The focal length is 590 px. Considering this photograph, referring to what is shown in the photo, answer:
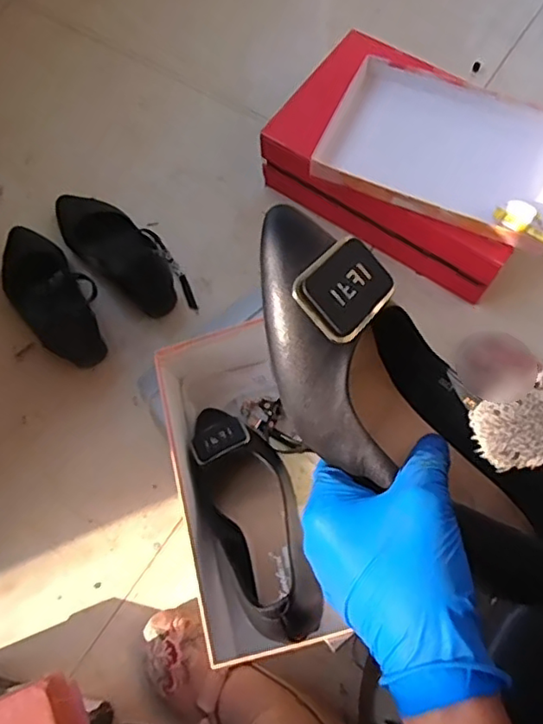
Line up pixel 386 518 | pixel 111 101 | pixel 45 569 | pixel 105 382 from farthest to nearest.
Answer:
pixel 111 101, pixel 105 382, pixel 45 569, pixel 386 518

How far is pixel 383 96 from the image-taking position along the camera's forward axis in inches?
29.01

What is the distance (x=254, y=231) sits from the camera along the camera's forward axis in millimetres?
794

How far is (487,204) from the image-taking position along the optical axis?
717mm

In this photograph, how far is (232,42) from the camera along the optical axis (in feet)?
3.06

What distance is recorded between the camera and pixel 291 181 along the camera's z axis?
30.94 inches

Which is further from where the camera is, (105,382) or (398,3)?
(398,3)

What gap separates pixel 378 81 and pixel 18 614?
0.76 metres

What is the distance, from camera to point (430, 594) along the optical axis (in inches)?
9.94

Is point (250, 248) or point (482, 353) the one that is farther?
point (250, 248)

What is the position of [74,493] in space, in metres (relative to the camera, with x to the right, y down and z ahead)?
(-0.232, 0.156, 0.699)

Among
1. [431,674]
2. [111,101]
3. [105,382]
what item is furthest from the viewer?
[111,101]

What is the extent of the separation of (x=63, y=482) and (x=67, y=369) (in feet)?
0.47

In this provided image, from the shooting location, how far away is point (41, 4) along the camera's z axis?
0.97m

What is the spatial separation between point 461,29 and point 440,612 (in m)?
0.95

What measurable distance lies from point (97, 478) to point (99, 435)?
0.05 metres

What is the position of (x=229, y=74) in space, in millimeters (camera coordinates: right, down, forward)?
(-66, -449, 915)

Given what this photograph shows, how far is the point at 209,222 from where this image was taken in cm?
81.5

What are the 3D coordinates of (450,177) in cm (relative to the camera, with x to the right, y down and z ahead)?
(22.1, -22.8, 72.3)

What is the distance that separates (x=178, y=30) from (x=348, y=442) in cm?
88.3

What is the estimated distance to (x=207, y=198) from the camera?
2.729ft

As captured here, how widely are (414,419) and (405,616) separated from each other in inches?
4.63

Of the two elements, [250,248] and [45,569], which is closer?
[45,569]
